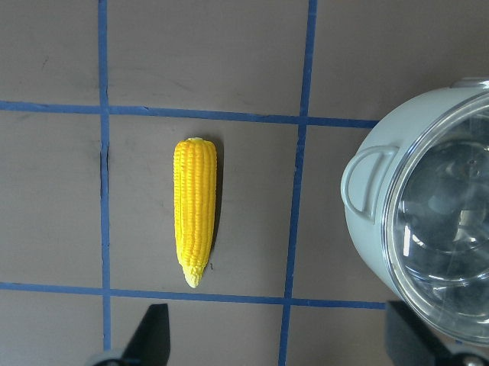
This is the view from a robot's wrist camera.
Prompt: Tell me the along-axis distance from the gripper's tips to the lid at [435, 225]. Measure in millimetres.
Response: 227 millimetres

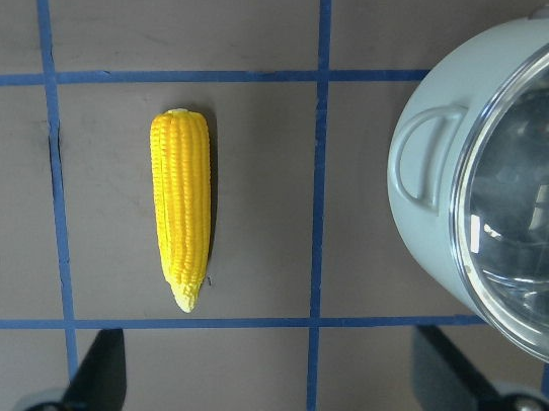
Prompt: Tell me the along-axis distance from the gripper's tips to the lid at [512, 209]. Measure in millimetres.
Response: 220 millimetres

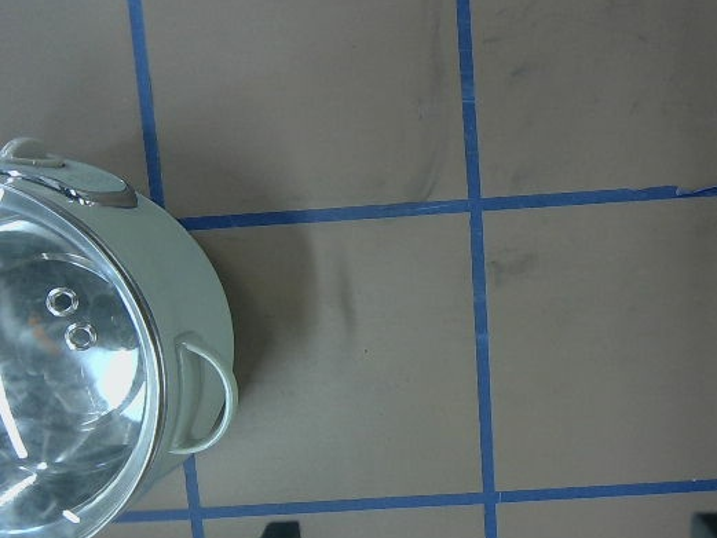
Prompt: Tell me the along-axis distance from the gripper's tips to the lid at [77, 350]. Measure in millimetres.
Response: 284 millimetres

